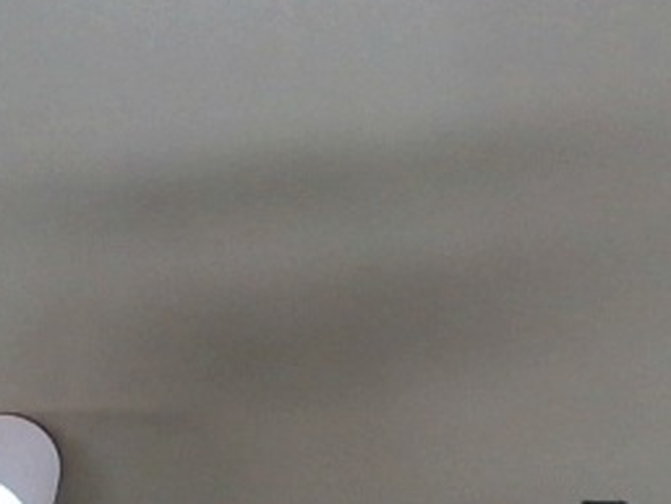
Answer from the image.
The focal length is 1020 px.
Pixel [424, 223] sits 51.8 centimetres from the camera.
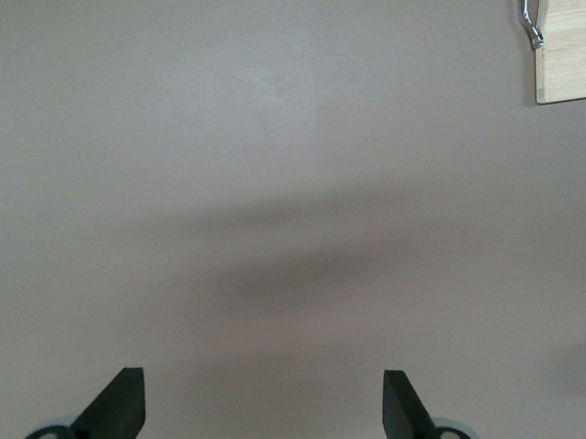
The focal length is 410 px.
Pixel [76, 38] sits 42.9 centimetres from the camera.
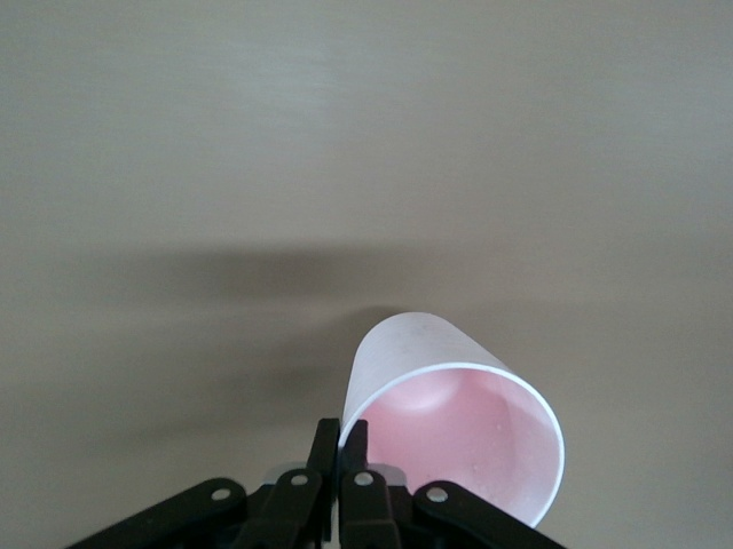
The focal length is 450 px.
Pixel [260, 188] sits 23.4 centimetres from the camera.
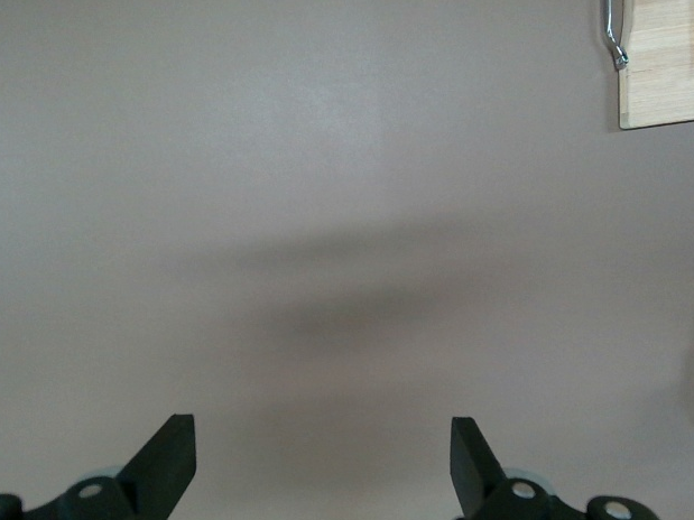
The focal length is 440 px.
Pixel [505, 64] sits 43.7 centimetres from the camera.
